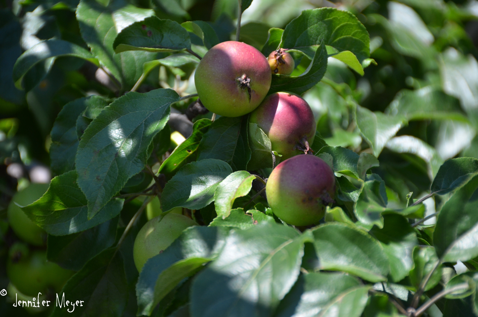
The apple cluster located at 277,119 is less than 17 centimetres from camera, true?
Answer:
No.
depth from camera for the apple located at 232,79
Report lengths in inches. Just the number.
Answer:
13.3
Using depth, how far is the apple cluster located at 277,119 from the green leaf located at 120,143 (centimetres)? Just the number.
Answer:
10.8
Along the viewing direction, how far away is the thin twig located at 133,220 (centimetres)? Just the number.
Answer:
40.3
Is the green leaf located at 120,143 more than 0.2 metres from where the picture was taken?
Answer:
Yes.
